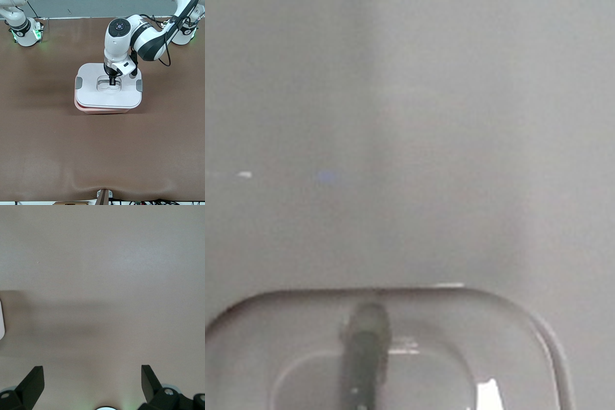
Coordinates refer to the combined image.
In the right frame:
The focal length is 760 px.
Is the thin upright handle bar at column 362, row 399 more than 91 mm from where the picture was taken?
Yep.

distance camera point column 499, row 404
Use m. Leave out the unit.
0.183

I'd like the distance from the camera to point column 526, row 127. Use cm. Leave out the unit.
17.8

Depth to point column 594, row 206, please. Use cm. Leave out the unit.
18.2

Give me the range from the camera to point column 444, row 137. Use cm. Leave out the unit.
17.6

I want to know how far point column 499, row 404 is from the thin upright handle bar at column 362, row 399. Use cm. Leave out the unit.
3.8

